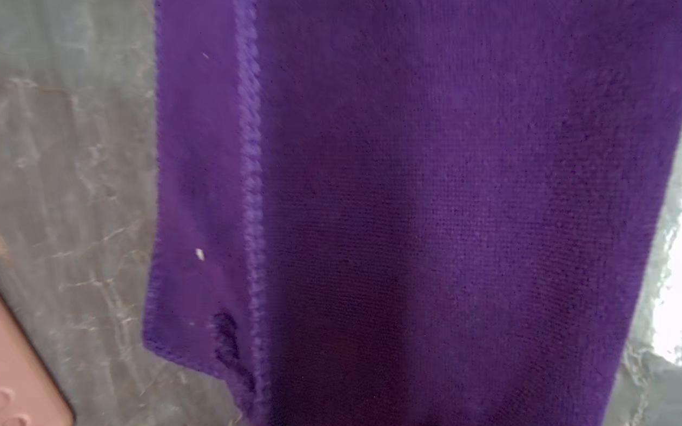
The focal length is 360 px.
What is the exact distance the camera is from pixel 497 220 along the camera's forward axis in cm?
9.0

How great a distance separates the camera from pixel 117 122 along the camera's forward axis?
16.3cm

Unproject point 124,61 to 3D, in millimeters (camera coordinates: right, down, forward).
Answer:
(-80, -53, 156)

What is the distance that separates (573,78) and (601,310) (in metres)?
0.05

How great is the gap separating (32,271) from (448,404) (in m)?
0.22

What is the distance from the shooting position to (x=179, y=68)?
0.14m

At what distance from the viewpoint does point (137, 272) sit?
0.17 metres

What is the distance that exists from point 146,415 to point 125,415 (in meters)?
0.02

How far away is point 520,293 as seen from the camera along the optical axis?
8.9 cm

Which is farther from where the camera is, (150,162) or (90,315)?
(90,315)

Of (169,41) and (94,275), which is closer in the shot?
(169,41)

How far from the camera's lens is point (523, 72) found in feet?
0.28

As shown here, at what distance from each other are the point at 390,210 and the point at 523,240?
36 millimetres

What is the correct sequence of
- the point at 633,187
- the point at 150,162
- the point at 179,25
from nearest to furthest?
the point at 633,187 → the point at 179,25 → the point at 150,162

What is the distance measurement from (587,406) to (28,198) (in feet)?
0.81

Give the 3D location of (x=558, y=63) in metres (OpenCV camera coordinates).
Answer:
(0.051, -0.032, 0.082)

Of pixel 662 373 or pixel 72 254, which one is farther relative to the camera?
pixel 72 254

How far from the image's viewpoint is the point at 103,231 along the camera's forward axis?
17.7 centimetres

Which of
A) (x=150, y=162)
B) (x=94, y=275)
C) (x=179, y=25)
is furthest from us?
(x=94, y=275)

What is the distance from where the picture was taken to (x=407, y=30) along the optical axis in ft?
0.31

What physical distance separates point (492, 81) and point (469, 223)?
33mm

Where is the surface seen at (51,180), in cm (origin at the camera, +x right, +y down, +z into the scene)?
(-13.1, -1.2, 18.8)

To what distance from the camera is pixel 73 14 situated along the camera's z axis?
6.49 inches
